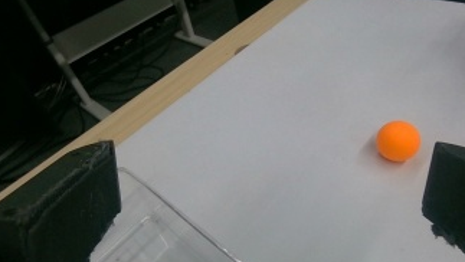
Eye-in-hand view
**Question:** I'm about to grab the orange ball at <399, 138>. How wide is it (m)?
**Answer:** 0.039

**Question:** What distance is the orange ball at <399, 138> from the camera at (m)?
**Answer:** 0.297

